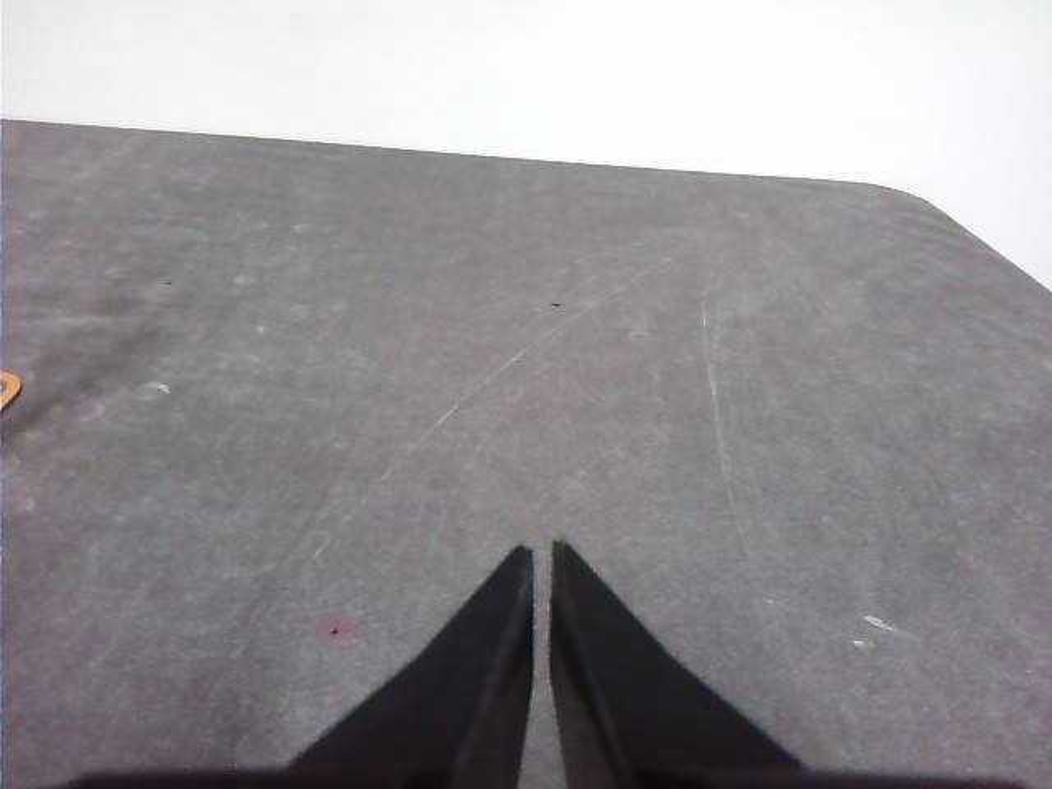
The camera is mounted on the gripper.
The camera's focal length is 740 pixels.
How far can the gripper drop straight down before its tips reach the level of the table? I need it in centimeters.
The drop is 11.5 centimeters.

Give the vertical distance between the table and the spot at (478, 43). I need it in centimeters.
It's 9.2 centimeters up.

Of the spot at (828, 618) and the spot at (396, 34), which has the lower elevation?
The spot at (828, 618) is lower.

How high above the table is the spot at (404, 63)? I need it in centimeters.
It's 7.0 centimeters up.

